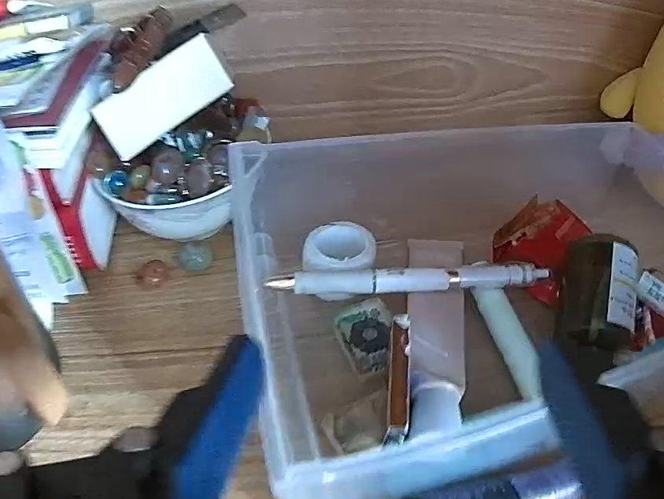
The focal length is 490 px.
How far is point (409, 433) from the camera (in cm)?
16.9
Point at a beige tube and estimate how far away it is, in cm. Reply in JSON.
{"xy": [435, 324], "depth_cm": 22.2}
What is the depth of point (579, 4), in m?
0.333
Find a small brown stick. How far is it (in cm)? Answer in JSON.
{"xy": [397, 379], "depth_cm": 17.3}
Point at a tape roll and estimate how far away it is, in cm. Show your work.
Location: (338, 247)
Edges: (303, 246), (376, 246)
Apparent size = 376 - 303 = 73 px
Physical size: about 3.7 cm
Depth = focal length * physical size / apparent size = 490 * 3.7 / 73 = 24.8 cm
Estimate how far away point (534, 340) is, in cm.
24.6
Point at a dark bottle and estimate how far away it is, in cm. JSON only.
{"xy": [597, 289], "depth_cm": 21.4}
